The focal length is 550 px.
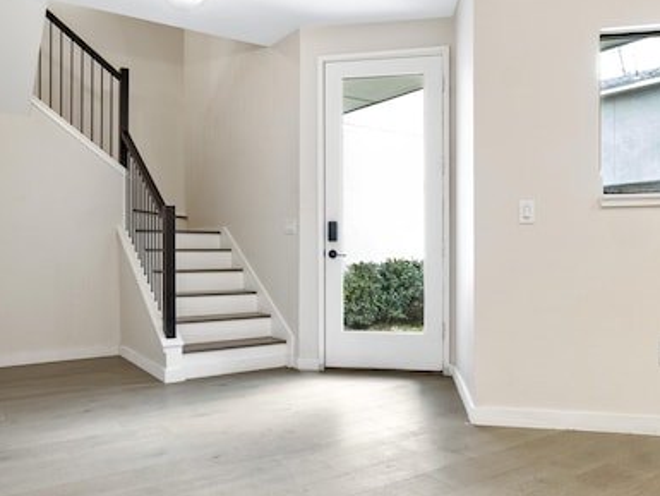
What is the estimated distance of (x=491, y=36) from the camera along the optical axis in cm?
310

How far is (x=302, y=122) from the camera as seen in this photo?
172 inches

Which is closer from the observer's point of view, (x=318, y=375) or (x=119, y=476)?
(x=119, y=476)

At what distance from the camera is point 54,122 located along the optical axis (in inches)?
181

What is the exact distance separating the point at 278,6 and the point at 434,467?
3.20m

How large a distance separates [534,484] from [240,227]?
352 cm

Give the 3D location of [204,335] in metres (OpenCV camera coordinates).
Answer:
(-1.03, 0.71, 4.37)

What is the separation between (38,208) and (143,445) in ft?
9.11

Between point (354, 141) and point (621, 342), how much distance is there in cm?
230

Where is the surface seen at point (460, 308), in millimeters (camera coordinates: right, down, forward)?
(883, 412, 3842)

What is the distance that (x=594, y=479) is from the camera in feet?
7.85

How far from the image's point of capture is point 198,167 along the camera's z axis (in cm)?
599

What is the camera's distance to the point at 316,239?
14.3 ft

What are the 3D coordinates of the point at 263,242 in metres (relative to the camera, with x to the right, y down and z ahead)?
(-0.61, -0.05, 4.84)

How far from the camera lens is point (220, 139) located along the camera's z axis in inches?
218

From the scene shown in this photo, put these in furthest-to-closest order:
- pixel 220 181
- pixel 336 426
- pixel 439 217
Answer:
pixel 220 181 > pixel 439 217 > pixel 336 426

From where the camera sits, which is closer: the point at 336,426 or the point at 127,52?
the point at 336,426

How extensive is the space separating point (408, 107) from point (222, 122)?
2125 mm

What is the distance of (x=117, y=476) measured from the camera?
2278mm

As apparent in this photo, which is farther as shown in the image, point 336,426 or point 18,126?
point 18,126

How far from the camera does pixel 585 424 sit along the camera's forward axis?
3023 mm

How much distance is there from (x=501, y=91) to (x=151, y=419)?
2.68 meters

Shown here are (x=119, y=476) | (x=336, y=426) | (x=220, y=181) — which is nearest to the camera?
(x=119, y=476)
